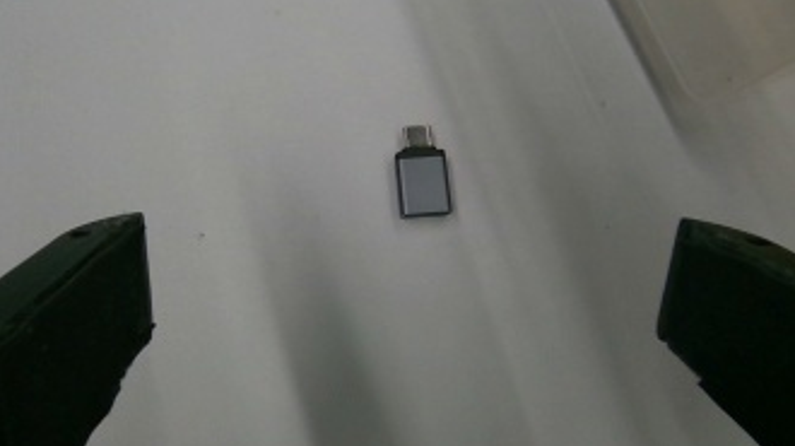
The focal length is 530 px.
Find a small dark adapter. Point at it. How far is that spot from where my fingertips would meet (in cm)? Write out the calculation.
Where the fingertips would meet: pixel (392, 220), depth ≈ 11.2 cm
Small dark adapter: pixel (420, 160), depth ≈ 15.0 cm
Forward = object depth − fingertip depth = 15.0 − 11.2 = 3.8 cm
Right of the fingertips ≈ 1.1 cm
Down from the fingertips ≈ -1.5 cm
Total distance = √(forward² + right² + down²) = √(3.8² + 1.1² + (-1.5)²) = 4.2 cm
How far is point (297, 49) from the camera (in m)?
0.163
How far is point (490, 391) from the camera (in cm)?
14.1
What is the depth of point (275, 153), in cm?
15.6
